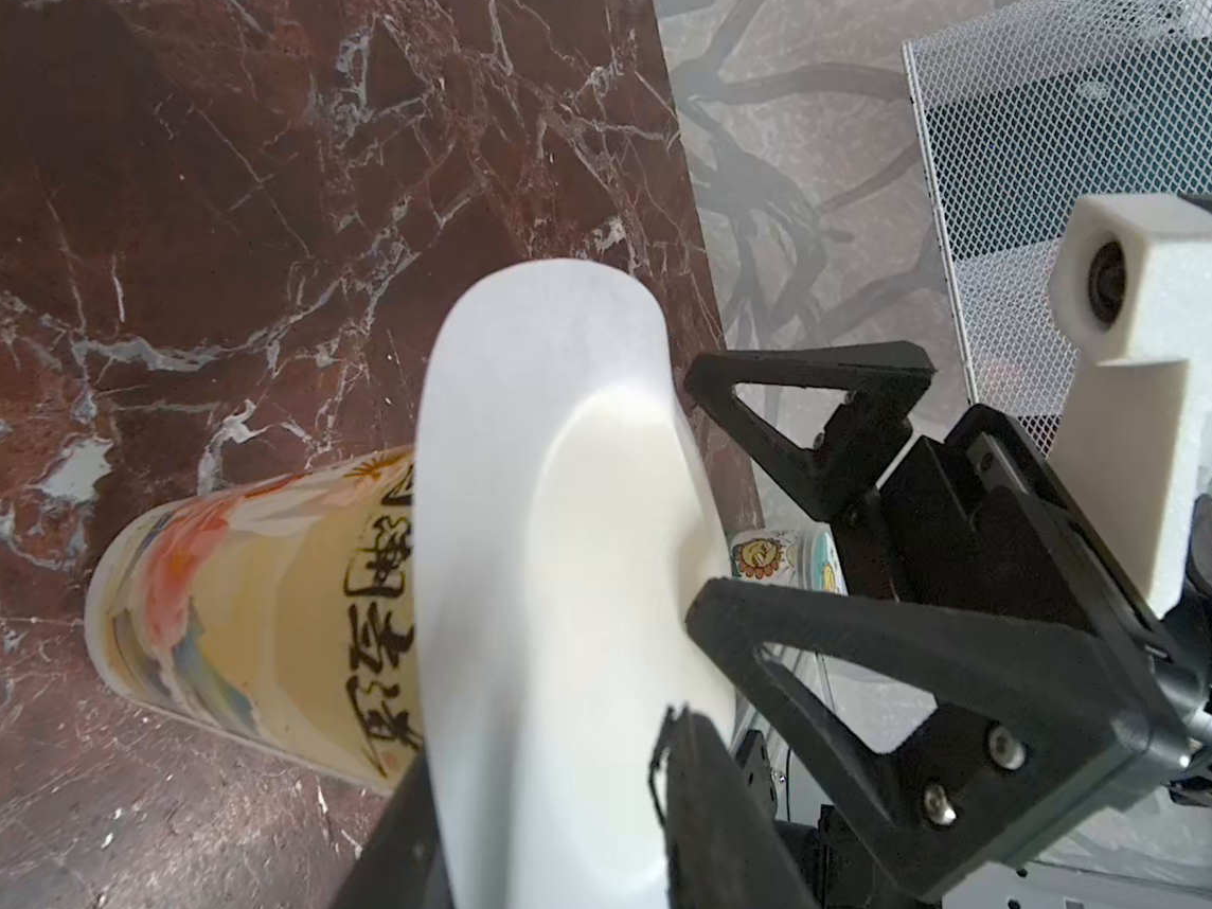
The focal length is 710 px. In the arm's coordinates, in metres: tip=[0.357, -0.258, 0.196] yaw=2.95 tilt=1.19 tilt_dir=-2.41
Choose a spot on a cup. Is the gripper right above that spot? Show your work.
Cup: pixel (253, 587)
Going straight down, the gripper lands at: (1, 697)
Offset right in the image ≈ 0.010 m
Offset up in the image ≈ 0.023 m
Image right, in the arm's axes = (cos(yaw), sin(yaw)) = (cos(2.95), sin(2.95)) = (-0.982, 0.190)
Image up, in the arm's axes = (-sin(yaw), cos(yaw)) = (-0.190, -0.982)
Move = offset right × image right + offset up × image up = 0.010 × (-0.982, 0.190) + 0.023 × (-0.190, -0.982) = (-0.014, -0.021) m
Goal = tip + move = (0.357, -0.258) + (-0.014, -0.021) = (0.343, -0.279) m
Length of the move = √((-0.014)² + (-0.021)²) = 0.025 m
Lined up (within 0.02 m)? 0.025 ≥ 0.02, so no
